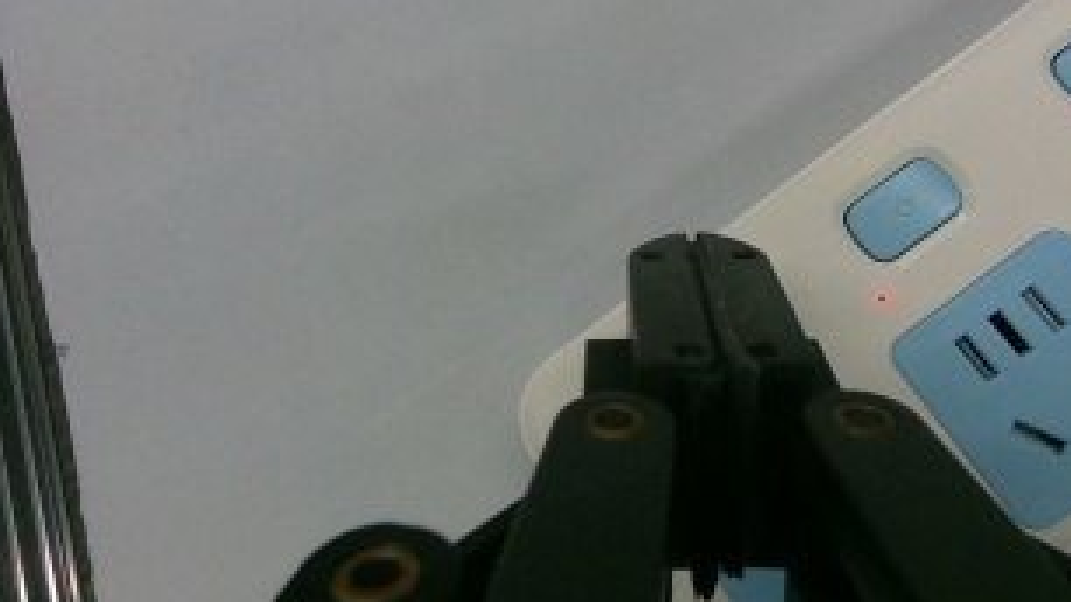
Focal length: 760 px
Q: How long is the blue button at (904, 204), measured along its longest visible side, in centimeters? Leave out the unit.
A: 1.9
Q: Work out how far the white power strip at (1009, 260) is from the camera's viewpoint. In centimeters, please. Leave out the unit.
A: 11.9
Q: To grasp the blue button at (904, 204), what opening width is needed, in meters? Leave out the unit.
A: 0.011
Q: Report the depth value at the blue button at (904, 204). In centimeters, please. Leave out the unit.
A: 12.4
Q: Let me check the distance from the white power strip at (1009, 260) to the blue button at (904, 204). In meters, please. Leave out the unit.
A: 0.018
